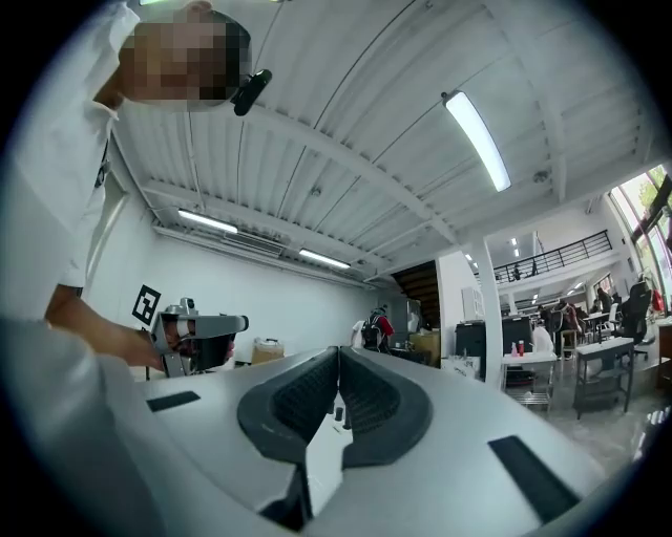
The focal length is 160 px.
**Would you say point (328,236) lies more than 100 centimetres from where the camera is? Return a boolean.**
true

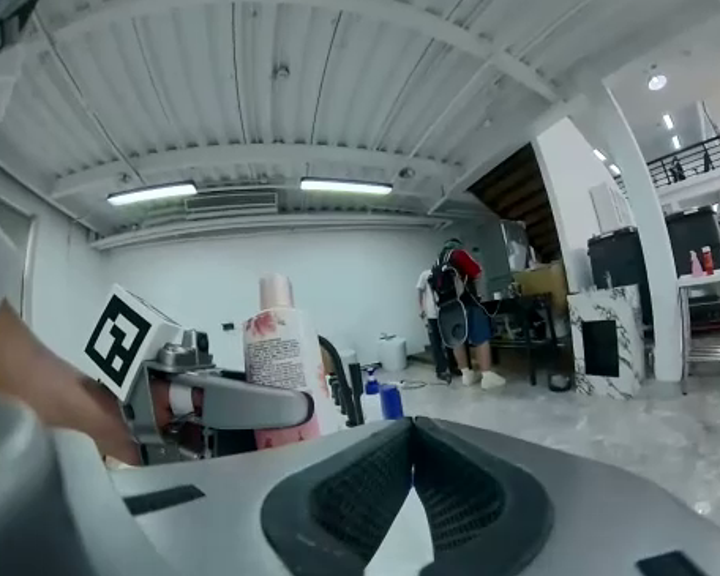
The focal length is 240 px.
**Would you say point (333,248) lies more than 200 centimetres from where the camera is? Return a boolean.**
true

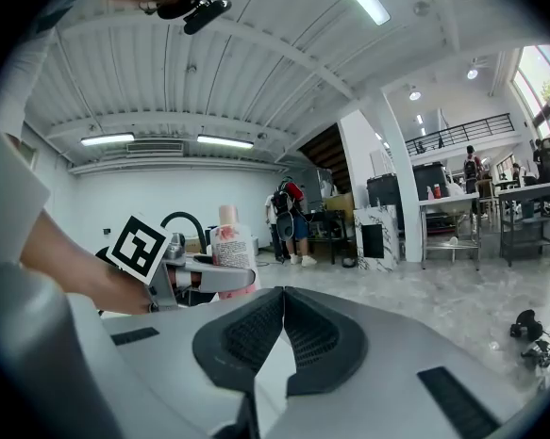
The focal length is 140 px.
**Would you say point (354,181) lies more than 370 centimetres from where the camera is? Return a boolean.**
false

